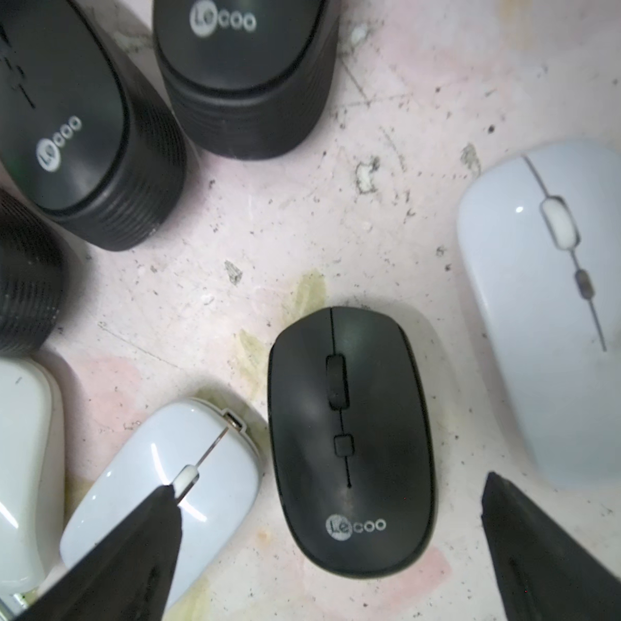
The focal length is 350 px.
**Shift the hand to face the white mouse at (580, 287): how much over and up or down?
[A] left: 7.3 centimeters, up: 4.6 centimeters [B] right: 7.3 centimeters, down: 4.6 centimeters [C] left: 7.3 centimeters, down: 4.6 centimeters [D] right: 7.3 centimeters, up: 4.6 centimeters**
D

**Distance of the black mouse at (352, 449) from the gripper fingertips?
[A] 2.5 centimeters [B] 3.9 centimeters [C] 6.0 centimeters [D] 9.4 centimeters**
A

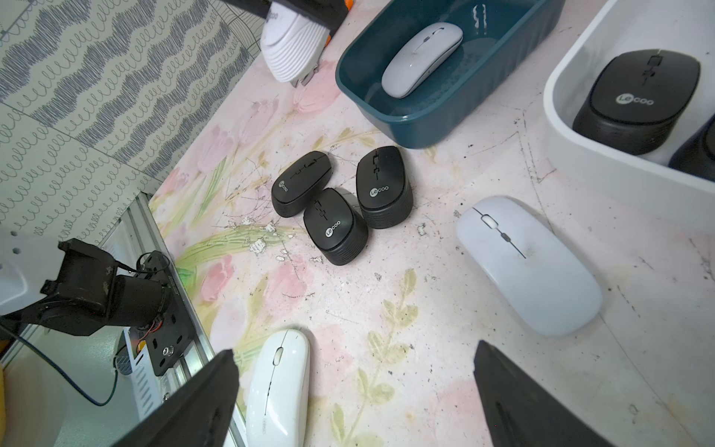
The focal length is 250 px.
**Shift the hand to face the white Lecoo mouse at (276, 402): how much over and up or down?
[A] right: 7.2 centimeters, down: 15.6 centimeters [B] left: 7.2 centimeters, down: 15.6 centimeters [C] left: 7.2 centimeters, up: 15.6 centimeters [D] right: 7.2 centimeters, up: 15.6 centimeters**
B

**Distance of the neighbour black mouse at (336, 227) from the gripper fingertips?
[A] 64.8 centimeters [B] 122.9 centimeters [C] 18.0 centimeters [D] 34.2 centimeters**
C

